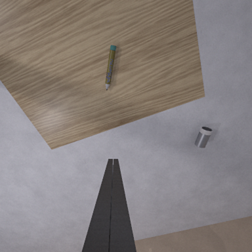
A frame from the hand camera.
How much farther forward along the gripper's axis is the marker at (110, 65) than the fingertips? In mm, please. Leave out the unit.
Answer: 212
How much farther forward along the gripper's axis is the battery at (203, 137) than the fingertips? In mm, please. Leave out the unit.
Answer: 188
State whether the battery at (203, 137) appears left or right of the gripper.
Answer: right
Camera frame question: should the TCP go up or down to point at the marker at (110, 65)?
Answer: up
What's the left-right separation from the fingertips to the marker at (110, 65)? In mm, please.
Answer: 10 left
